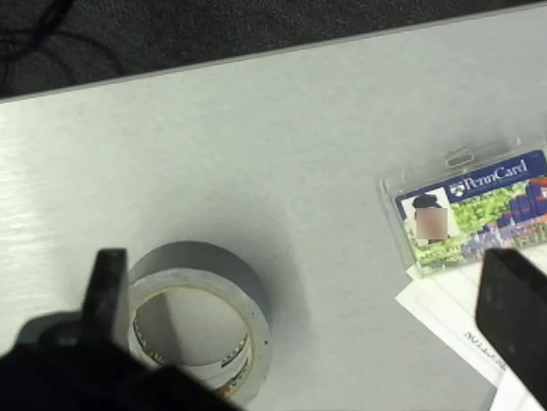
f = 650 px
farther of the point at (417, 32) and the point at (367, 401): the point at (367, 401)
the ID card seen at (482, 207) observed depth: 402 mm
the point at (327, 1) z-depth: 1073 mm
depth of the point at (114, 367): 102 mm
